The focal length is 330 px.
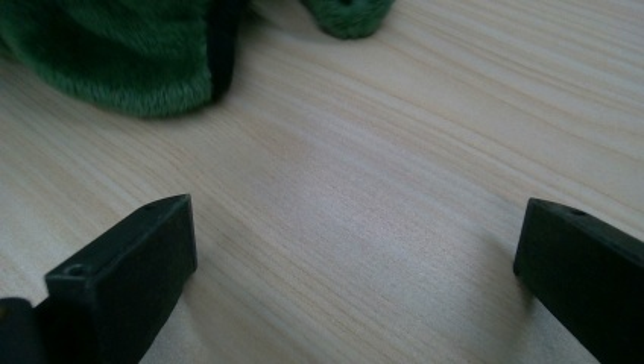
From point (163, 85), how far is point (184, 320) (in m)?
0.079

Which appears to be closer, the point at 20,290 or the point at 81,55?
the point at 20,290

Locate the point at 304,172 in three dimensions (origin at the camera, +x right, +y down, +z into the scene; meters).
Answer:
(-0.006, -0.003, 0.112)

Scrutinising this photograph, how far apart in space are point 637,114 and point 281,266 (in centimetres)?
14.2

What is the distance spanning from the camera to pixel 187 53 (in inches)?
4.57

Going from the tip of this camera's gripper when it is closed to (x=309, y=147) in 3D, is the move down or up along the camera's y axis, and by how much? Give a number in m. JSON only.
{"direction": "up", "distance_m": 0.018}

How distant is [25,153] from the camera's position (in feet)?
0.377

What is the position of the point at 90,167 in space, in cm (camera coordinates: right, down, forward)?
(-7.9, -0.5, 11.2)

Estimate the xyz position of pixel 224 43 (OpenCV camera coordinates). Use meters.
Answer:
(-0.036, -0.051, 0.122)

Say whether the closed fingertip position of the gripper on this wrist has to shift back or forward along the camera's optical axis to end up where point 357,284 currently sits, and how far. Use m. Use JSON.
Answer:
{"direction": "back", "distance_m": 0.017}

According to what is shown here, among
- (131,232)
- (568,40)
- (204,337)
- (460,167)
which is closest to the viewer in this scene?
(131,232)

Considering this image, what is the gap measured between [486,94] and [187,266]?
0.121 meters

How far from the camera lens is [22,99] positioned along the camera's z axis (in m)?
0.126

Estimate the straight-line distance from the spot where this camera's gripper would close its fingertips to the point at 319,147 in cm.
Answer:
2.1

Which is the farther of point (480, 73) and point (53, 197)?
point (480, 73)

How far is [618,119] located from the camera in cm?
12.2

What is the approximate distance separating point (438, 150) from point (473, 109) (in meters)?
0.025

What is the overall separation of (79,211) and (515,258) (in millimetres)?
134

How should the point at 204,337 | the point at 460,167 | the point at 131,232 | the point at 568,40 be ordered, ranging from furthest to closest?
the point at 568,40, the point at 460,167, the point at 204,337, the point at 131,232

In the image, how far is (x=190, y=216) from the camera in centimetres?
7.8

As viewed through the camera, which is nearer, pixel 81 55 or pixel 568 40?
pixel 81 55

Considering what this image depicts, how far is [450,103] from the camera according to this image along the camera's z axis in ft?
0.411

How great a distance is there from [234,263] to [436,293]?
5.9cm

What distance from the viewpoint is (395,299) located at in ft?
0.306

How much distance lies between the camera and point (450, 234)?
102 millimetres

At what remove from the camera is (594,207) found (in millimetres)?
106

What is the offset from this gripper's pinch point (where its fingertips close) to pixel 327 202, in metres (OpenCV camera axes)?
(-0.007, 0.000, -0.005)
